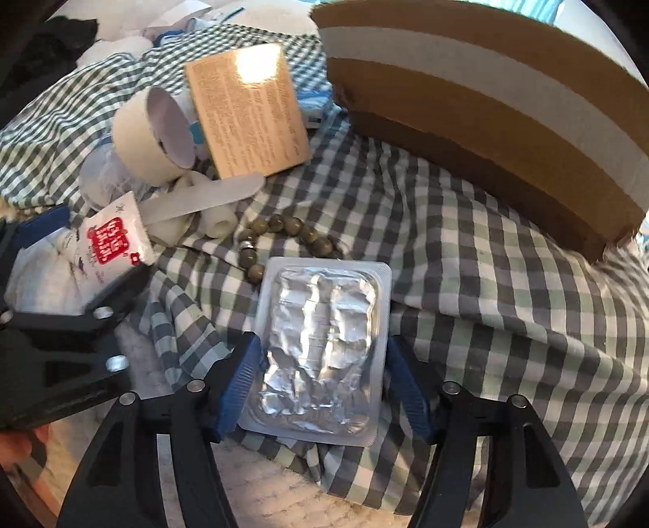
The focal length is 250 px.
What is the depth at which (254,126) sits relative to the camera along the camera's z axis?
0.477ft

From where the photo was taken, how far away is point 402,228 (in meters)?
0.155

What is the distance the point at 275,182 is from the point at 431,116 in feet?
0.408

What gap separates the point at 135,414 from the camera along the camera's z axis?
2.02 inches

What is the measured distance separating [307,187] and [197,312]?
115mm

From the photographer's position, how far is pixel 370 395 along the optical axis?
103 mm

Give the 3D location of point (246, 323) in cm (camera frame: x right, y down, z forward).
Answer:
(-4.2, 2.7, 12.9)

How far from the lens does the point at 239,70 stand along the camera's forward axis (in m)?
0.120

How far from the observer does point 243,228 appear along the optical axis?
155 mm

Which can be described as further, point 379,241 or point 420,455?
point 379,241

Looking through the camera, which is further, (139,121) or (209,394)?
(139,121)

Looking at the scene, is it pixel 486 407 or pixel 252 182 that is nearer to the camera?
pixel 486 407

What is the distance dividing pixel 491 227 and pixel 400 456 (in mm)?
127

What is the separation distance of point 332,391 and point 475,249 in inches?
3.77

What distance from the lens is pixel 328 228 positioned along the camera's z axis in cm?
16.4

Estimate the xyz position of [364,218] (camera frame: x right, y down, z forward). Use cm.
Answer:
(2.8, -3.7, 16.7)

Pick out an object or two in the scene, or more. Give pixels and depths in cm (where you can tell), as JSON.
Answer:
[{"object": "silver blister pack", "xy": [325, 349], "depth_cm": 11.1}, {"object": "bead bracelet", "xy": [293, 226]}, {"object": "large cardboard box", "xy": [487, 102], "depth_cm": 9.6}]

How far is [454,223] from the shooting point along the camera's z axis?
12.1 cm
